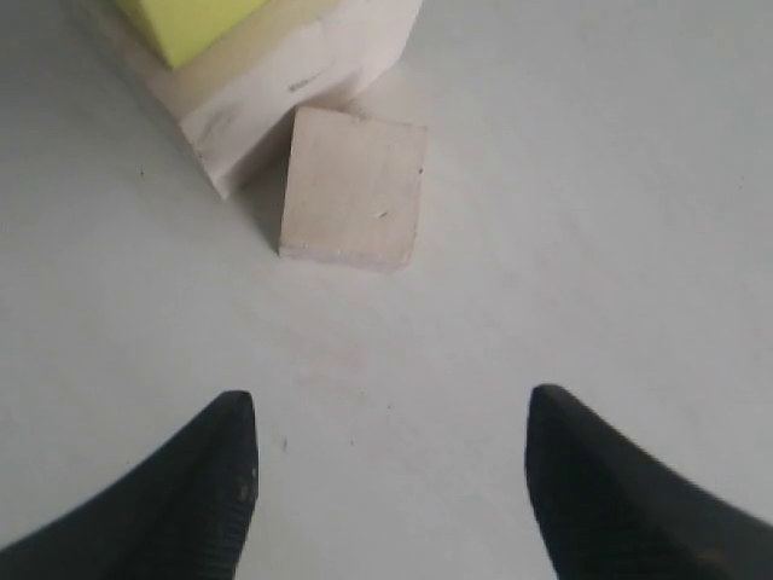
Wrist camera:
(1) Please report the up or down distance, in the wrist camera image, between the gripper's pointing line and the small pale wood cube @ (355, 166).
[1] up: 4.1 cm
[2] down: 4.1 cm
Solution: [1] up: 4.1 cm
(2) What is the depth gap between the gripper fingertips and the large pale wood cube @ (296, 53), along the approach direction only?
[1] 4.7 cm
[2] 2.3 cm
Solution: [1] 4.7 cm
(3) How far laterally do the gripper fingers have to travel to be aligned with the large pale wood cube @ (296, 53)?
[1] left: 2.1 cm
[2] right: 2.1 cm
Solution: [1] left: 2.1 cm
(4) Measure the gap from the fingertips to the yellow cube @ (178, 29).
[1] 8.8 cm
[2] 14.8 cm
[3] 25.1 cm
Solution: [1] 8.8 cm
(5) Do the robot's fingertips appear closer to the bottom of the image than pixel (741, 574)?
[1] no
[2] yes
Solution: [1] no
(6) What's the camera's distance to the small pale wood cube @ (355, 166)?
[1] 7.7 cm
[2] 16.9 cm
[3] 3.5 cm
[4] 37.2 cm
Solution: [2] 16.9 cm
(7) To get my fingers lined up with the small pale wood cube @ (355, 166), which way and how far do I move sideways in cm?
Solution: left: 0.9 cm
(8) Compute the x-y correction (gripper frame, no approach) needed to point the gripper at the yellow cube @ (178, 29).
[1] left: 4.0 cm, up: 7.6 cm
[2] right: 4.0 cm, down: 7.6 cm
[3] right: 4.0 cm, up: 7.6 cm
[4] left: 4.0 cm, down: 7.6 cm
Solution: [1] left: 4.0 cm, up: 7.6 cm
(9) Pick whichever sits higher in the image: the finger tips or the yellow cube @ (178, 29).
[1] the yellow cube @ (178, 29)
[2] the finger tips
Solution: [1] the yellow cube @ (178, 29)
